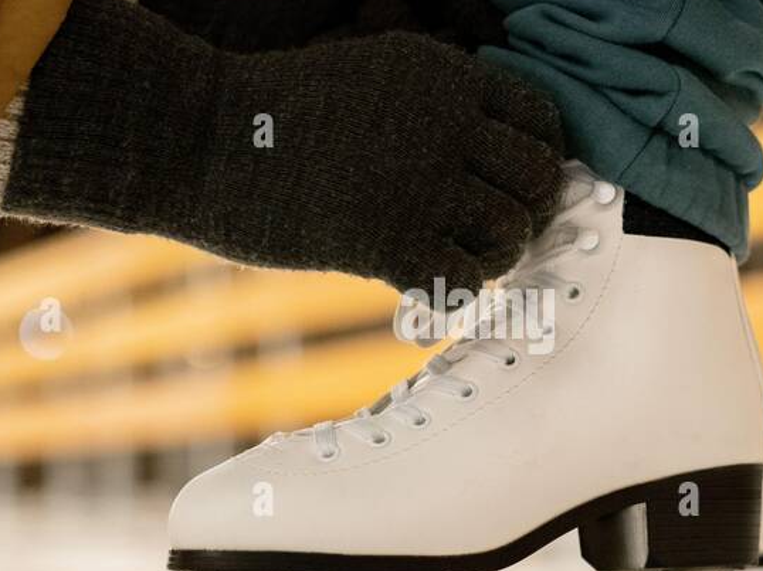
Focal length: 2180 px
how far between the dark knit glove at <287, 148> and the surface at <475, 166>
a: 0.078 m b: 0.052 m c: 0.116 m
a: 0.078 m
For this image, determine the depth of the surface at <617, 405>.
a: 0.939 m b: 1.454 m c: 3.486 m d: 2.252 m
a: 0.939 m
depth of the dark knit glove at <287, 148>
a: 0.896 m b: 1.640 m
a: 0.896 m
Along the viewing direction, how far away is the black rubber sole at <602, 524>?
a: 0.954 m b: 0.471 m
a: 0.954 m
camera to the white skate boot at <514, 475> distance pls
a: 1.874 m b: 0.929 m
b: 0.929 m
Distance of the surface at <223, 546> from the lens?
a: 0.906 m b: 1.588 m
a: 0.906 m
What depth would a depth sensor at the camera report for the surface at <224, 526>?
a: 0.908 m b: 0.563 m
a: 0.908 m
